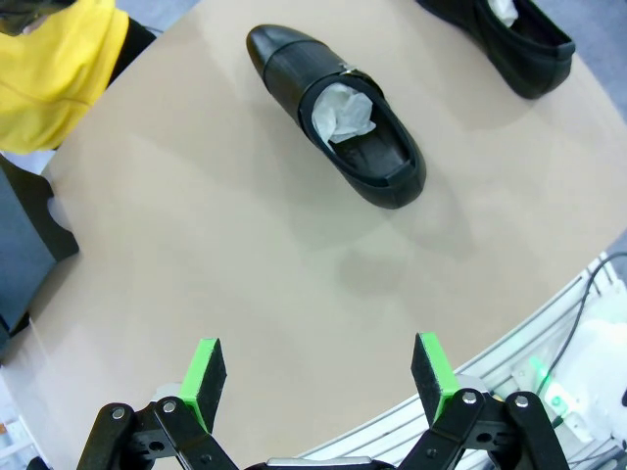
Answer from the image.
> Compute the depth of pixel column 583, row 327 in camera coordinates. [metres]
0.420 m, roughly.
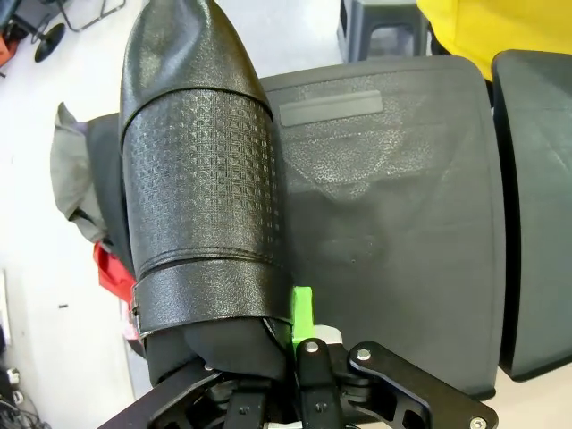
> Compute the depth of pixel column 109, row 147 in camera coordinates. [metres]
0.532 m, roughly.
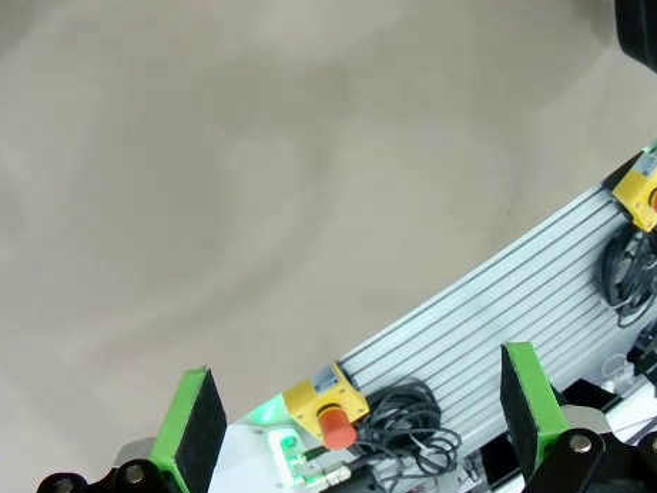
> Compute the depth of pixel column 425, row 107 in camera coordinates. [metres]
0.328 m, roughly.
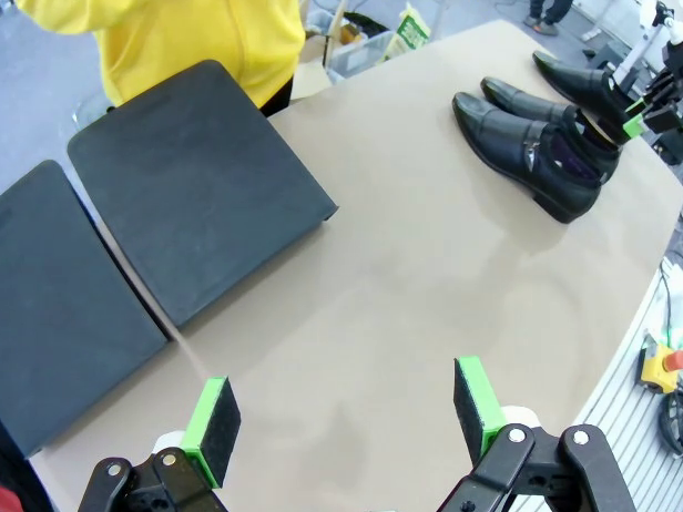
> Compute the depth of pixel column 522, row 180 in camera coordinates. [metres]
0.554 m, roughly.
